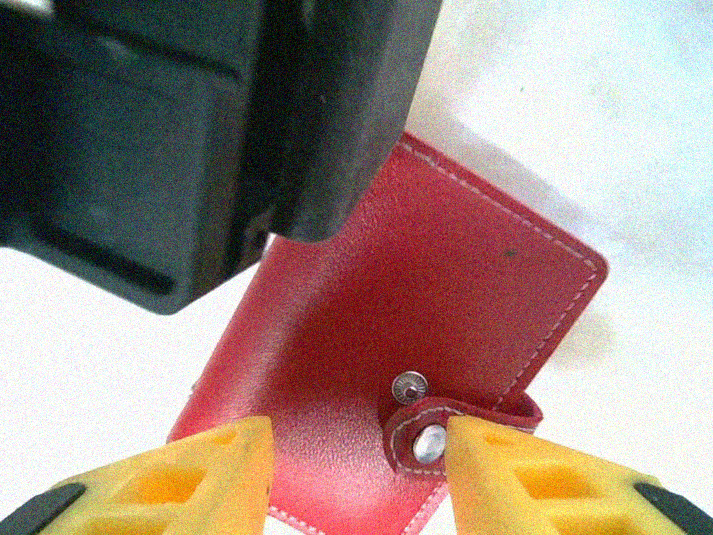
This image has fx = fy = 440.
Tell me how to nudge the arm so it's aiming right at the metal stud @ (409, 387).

Right by 0.5 inches, then up by 0.0 inches.

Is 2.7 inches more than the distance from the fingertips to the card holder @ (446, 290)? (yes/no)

Yes.

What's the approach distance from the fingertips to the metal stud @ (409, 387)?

0.6 inches.

